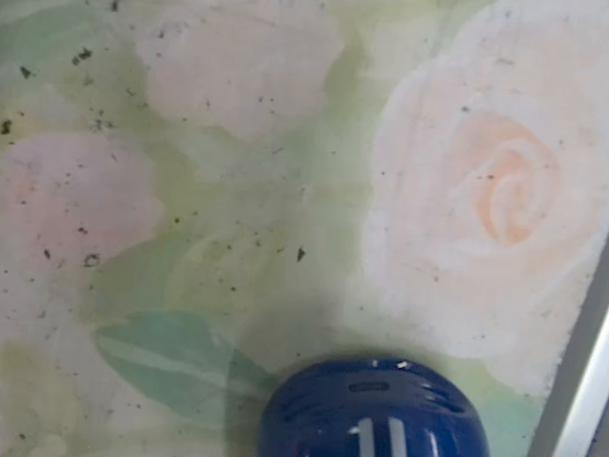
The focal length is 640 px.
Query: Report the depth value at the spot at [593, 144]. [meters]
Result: The camera is separated from the spot at [593, 144] by 0.150 meters.
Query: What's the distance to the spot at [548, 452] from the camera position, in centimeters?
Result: The spot at [548, 452] has a depth from the camera of 17.6 centimeters.
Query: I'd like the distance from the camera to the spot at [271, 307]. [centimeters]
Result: The estimated depth of the spot at [271, 307] from the camera is 15.7 centimeters.
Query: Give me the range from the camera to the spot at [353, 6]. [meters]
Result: From the viewpoint of this photo, the spot at [353, 6] is 0.135 meters away.
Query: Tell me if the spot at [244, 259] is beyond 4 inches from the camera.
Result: yes
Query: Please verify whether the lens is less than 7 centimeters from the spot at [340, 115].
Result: no
